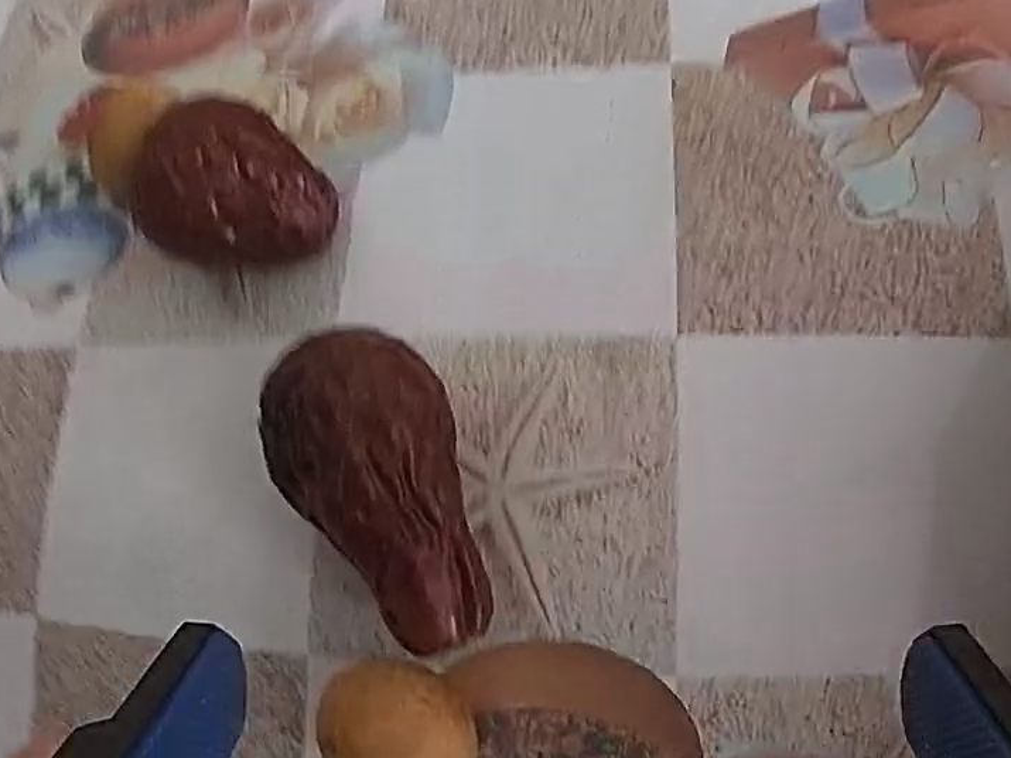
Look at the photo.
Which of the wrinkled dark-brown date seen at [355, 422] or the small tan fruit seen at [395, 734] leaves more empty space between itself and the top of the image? the small tan fruit
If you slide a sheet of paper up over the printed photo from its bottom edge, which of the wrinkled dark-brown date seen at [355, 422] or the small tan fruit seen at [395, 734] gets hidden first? the small tan fruit
